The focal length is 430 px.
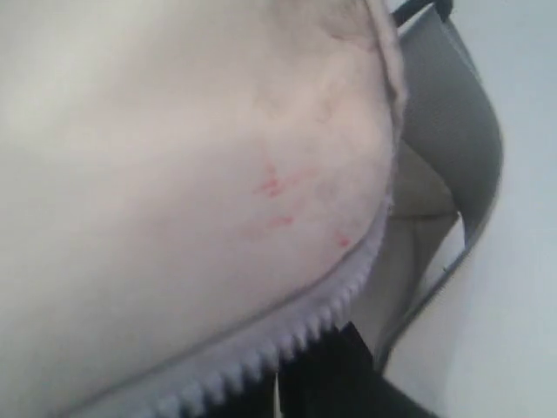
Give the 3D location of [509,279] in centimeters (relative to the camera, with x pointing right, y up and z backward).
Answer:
(11.2, -4.4, -20.9)

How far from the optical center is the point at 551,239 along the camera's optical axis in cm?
22.0

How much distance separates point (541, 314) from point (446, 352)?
0.177 feet

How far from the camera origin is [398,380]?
0.185 meters

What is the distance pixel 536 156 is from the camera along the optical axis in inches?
9.24

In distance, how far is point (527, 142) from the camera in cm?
23.7

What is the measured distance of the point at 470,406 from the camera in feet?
0.615

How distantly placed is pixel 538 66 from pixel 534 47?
1.4 centimetres

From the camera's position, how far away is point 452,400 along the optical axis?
0.187 meters

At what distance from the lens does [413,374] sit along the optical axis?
0.615ft

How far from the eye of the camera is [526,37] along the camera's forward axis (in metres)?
0.262

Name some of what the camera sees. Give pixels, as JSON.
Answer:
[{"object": "zipper teeth", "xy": [287, 340]}]

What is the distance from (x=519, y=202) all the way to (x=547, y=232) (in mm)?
20

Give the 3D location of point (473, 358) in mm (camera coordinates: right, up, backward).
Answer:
(88, -76, -194)
